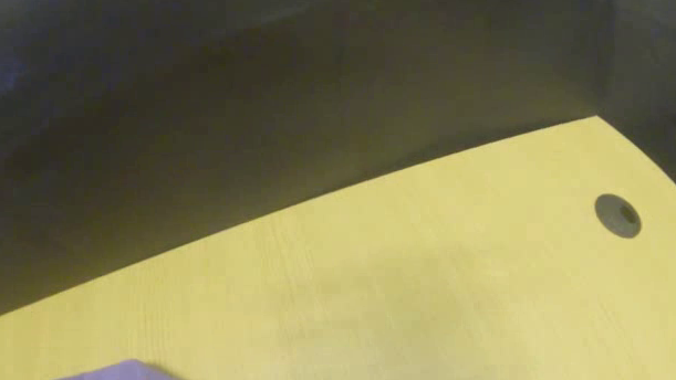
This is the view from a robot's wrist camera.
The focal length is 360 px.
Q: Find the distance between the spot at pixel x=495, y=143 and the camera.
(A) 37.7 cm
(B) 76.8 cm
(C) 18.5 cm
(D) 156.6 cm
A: A
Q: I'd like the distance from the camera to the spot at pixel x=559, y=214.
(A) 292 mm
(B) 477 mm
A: A
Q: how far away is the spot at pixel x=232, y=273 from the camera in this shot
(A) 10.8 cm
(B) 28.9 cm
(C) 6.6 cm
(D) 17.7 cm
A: B
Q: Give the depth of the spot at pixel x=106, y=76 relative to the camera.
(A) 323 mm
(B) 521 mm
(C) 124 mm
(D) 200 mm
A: D
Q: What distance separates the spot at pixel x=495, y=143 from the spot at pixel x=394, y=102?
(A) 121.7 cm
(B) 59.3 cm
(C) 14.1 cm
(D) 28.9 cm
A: C
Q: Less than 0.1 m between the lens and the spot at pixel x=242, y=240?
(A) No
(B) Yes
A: A
